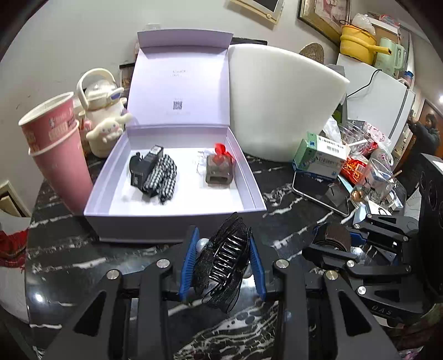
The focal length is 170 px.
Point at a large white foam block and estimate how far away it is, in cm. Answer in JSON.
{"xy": [279, 102], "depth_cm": 29.6}
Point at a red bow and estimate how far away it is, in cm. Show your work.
Position in the image: (220, 149)
Edge pixels: (214, 146), (232, 156)
Apparent size = √((232 - 214)² + (156 - 146)²) = 21 px
Actual size ≈ 3.8 cm
Depth = focal length × actual size / apparent size = 170 × 3.8 / 21 = 30.8 cm
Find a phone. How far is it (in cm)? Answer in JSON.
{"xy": [321, 191], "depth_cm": 32.2}
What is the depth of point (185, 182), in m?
0.29
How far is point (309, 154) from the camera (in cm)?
32.3
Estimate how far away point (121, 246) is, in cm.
19.1
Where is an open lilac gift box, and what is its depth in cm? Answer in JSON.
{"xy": [177, 224], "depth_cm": 18.4}
